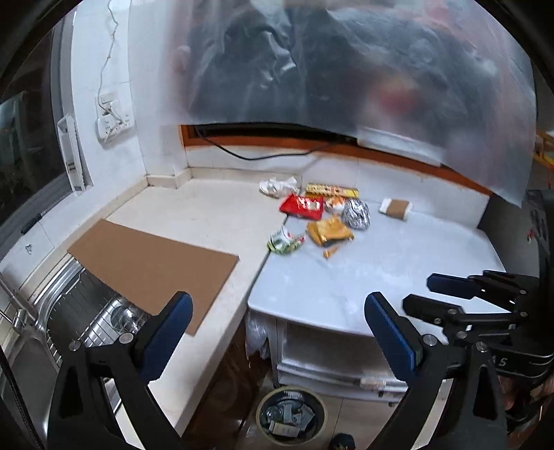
**For the green wrapper located at [285, 242] and the bin located at [290, 415], which is farther from the camera?**
Of the green wrapper located at [285, 242] and the bin located at [290, 415], the camera is farther from the bin.

**Order the yellow box located at [330, 189] and the plastic sheet located at [346, 69] by distance to the camera: which is closest?**
Of the yellow box located at [330, 189] and the plastic sheet located at [346, 69], the camera is closer to the plastic sheet.

**Which is nearest the camera out of the foil ball located at [356, 215] and the brown cardboard sheet located at [152, 263]?**
Out of the foil ball located at [356, 215] and the brown cardboard sheet located at [152, 263], closest to the camera is the brown cardboard sheet.

**how far away is the spot at [245, 95] from the camera in this shot
A rough figure will do.**
The depth of the spot at [245, 95] is 42 centimetres.

**Find the distance between the red packet located at [302, 207] and the camera. A rough figure will do.**
The distance between the camera and the red packet located at [302, 207] comes out to 51 centimetres.

**depth of the white table located at [380, 277]
A rough figure will do.**
The white table located at [380, 277] sits 34 centimetres from the camera.

**So how far away from us is the yellow wrapper located at [328, 233] in this picture? A rough figure will do.**
By my estimate, the yellow wrapper located at [328, 233] is 40 centimetres from the camera.

